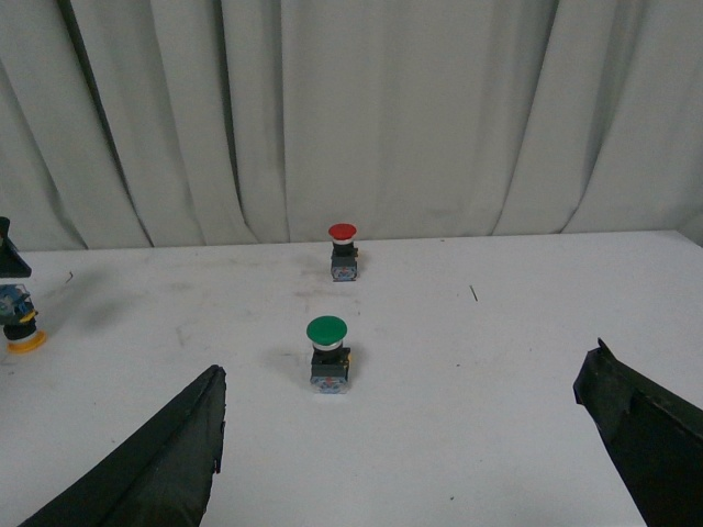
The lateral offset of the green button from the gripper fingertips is 34 millimeters left.
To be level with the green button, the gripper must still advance 256 millimeters.
